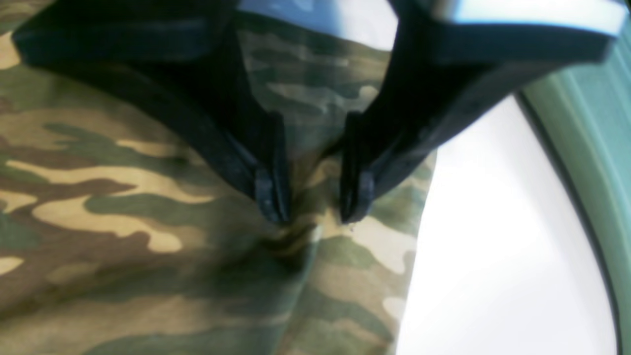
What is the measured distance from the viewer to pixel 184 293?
0.108m

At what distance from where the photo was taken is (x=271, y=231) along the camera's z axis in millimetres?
121

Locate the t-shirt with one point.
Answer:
(148, 222)
